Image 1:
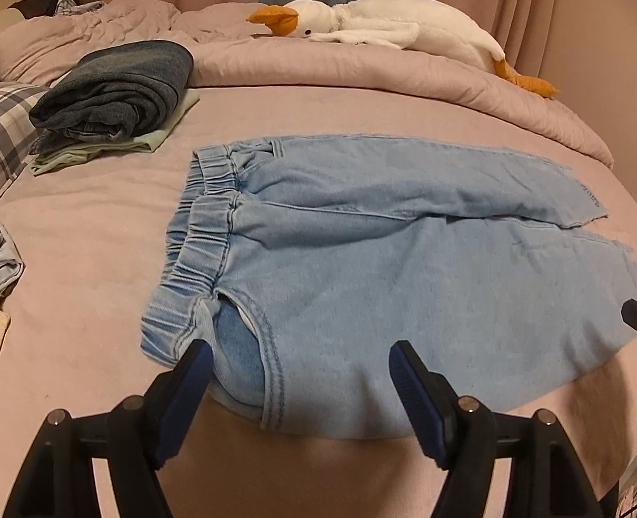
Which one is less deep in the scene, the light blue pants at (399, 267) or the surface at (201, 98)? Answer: light blue pants at (399, 267)
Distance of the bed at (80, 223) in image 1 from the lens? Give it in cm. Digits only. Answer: 20.3
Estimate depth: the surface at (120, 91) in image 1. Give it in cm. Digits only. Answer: 23.7
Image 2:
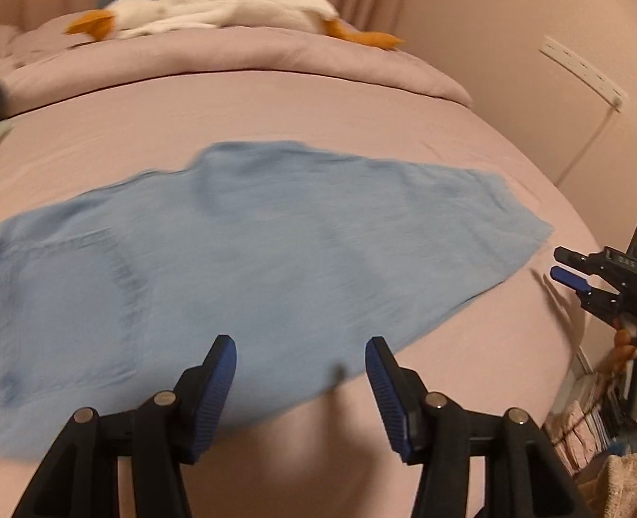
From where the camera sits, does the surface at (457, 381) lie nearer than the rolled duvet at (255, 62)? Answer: yep
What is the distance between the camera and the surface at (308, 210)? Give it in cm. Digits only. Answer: 20.1
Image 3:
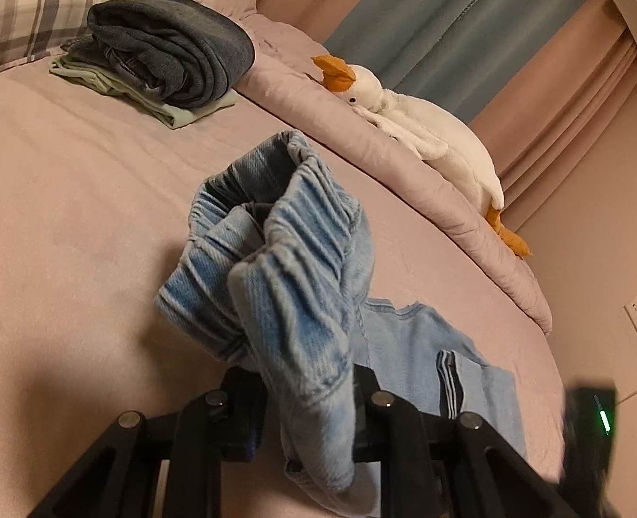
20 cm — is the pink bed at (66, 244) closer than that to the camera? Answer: yep
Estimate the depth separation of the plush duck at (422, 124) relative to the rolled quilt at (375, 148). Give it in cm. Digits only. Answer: 15.1
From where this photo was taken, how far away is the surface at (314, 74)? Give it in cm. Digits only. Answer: 57.1
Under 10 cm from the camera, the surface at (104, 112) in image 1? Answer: nope
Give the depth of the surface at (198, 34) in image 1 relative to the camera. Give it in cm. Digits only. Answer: 52.7
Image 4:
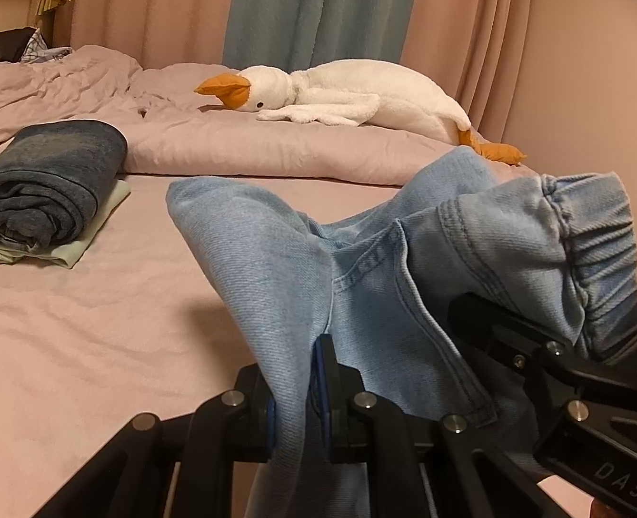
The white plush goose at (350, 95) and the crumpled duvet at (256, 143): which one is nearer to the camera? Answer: crumpled duvet
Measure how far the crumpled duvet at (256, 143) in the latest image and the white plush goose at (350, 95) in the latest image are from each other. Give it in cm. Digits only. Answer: 26.6
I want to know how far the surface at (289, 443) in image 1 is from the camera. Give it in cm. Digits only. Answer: 13.5
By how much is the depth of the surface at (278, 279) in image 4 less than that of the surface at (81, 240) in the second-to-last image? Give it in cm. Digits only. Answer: 2.0
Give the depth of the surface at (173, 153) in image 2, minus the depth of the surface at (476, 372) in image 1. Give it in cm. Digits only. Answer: 4.6
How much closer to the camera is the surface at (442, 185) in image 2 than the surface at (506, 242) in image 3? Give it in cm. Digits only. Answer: 48.3
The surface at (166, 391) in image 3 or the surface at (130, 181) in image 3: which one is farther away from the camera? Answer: surface at (130, 181) in image 3
